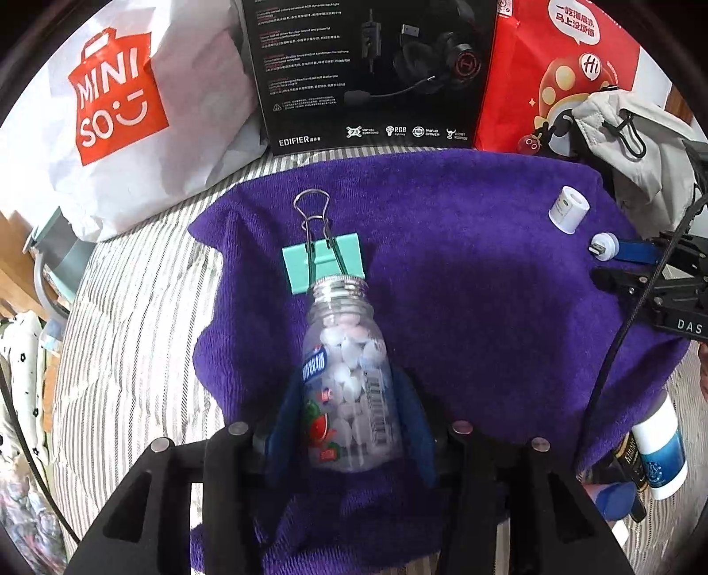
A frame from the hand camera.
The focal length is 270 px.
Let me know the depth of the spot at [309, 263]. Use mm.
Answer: Maybe 140mm.
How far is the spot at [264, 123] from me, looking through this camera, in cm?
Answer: It's 20.4cm away.
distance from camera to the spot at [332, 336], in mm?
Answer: Around 100mm.
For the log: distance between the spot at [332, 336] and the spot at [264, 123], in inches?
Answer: roughly 8.8in
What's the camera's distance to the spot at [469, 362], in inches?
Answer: Depth: 5.0in.
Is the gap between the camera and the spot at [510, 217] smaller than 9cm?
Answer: no
